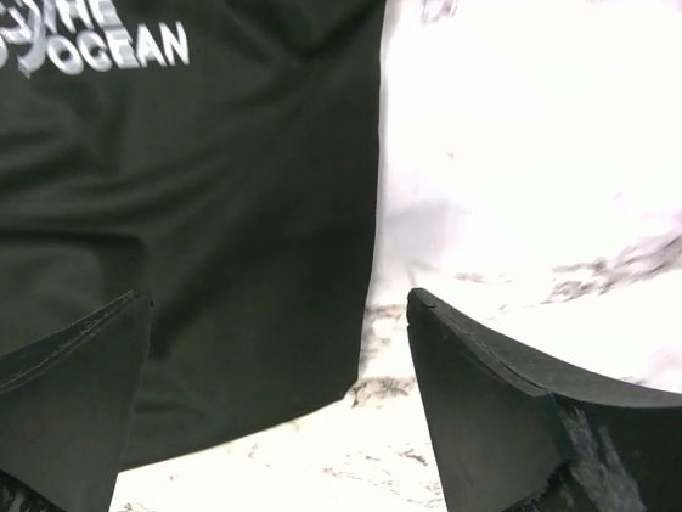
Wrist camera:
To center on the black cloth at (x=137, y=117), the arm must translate left.
